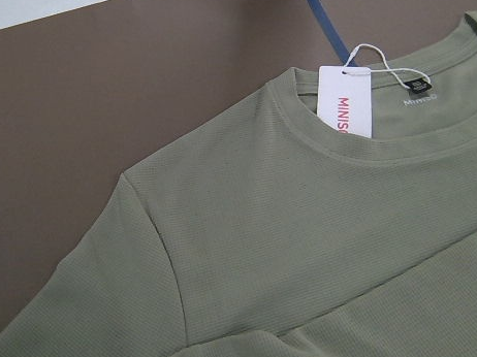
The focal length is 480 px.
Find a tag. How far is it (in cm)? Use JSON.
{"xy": [344, 86], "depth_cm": 38.8}
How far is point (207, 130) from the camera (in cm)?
38.1
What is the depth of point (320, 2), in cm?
44.0
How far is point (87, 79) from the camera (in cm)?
42.6
